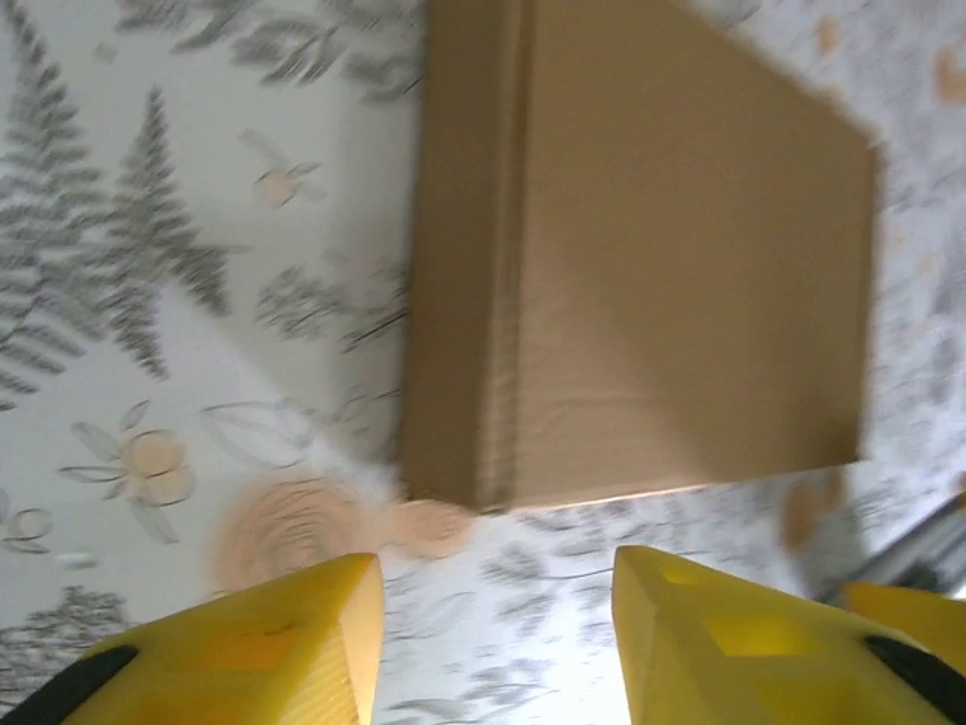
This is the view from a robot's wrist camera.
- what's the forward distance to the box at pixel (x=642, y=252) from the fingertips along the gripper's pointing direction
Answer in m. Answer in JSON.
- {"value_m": 0.084}
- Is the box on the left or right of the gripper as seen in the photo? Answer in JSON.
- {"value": "right"}
